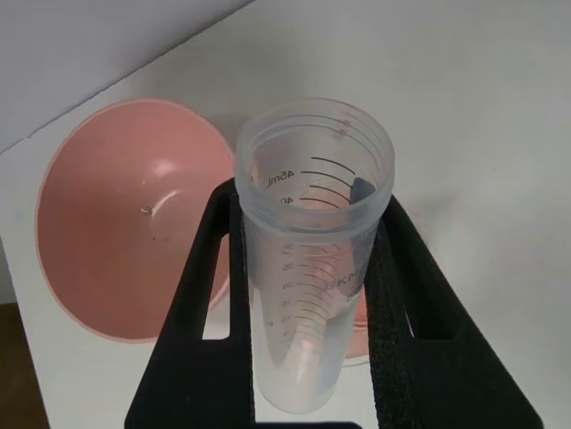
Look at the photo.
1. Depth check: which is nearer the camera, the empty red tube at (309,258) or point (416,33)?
The empty red tube at (309,258) is closer to the camera.
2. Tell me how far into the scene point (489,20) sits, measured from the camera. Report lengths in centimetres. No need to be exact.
About 31 cm.
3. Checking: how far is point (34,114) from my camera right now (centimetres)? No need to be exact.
The depth is 38 cm.
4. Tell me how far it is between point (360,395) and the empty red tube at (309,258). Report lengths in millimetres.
Around 239 mm, point to point.
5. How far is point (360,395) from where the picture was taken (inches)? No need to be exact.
Looks like 12 in.
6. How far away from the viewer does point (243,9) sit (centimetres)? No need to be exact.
Point (243,9) sits about 36 cm away.
